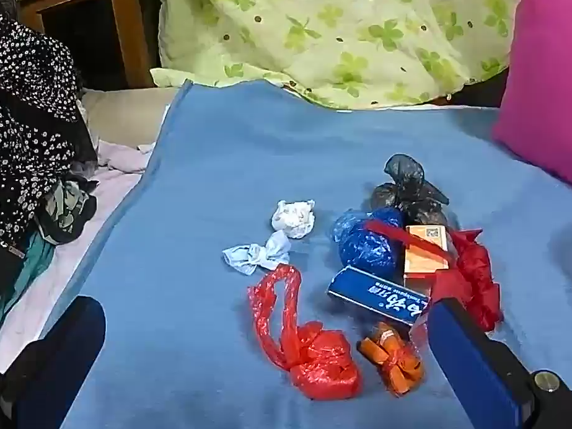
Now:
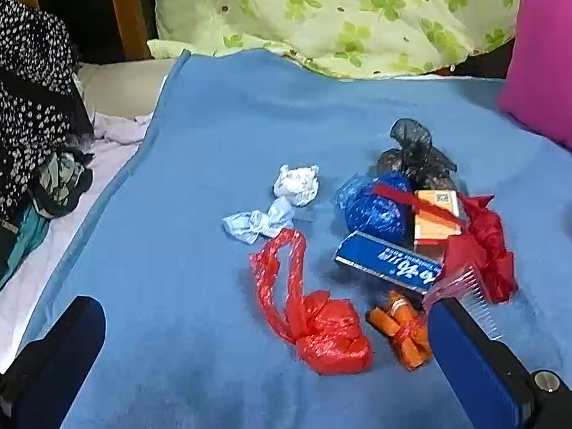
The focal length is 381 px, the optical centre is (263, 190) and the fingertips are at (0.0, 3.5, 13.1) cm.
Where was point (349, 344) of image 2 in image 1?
[339, 371]
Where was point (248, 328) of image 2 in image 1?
[245, 356]
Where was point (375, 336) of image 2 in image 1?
[365, 364]
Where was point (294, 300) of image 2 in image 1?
[288, 331]
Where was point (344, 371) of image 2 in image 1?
[335, 397]
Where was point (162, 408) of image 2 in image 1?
[162, 427]
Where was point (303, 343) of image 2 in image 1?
[297, 370]
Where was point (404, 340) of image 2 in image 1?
[392, 368]
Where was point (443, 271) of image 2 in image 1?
[429, 303]
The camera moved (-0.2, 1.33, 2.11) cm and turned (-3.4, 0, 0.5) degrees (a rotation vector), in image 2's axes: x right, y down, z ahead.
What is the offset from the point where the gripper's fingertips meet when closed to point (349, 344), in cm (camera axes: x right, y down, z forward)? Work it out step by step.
Match in image 1: (339, 371)
Lens distortion: too large to triangulate
Depth by eye ≈ 27.1 cm
Right of the camera ≈ 6.6 cm
Down from the camera ≈ 11.8 cm
From the fingertips = (right, down, depth) - fingertips = (6.6, 11.8, 27.1) - (0.0, 3.5, 13.1) = (6.6, 8.3, 14.0) cm
Between the fingers? no
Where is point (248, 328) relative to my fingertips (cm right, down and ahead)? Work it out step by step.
Match in image 1: (245, 356)
Lens distortion: too large to triangulate
Depth by eye ≈ 33.8 cm
Right of the camera ≈ -1.4 cm
Down from the camera ≈ 12.8 cm
From the fingertips = (right, down, depth) - fingertips = (-1.4, 12.8, 33.8) - (0.0, 3.5, 13.1) = (-1.4, 9.3, 20.7) cm
Between the fingers? no
